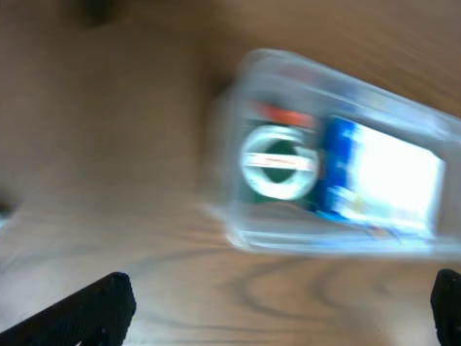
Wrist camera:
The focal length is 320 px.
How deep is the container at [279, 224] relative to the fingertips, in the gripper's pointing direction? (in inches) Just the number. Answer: 7.5
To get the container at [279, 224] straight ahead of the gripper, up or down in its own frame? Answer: down
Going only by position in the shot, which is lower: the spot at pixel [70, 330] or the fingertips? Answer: the spot at pixel [70, 330]
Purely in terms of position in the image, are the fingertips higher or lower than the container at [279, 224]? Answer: lower
